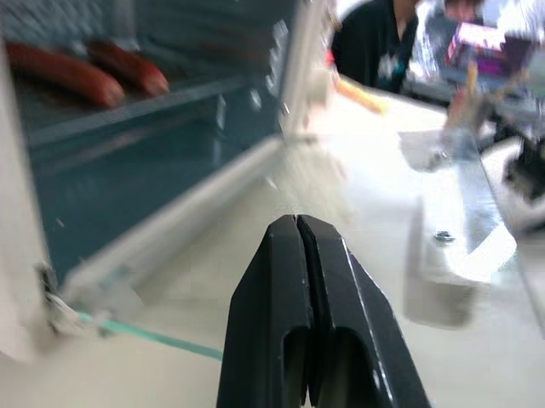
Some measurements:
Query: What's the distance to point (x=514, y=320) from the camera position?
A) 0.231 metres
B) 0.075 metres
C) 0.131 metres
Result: A
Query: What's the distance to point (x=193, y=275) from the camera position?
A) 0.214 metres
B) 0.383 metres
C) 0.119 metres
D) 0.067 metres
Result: A
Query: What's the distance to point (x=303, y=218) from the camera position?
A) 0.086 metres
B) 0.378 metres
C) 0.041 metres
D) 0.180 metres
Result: A
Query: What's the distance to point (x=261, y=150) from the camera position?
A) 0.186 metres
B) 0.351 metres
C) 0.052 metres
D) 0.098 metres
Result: B
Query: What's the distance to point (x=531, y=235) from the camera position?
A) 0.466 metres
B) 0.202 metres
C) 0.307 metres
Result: C
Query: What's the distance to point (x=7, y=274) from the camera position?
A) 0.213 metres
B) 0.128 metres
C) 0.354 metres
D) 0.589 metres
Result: B
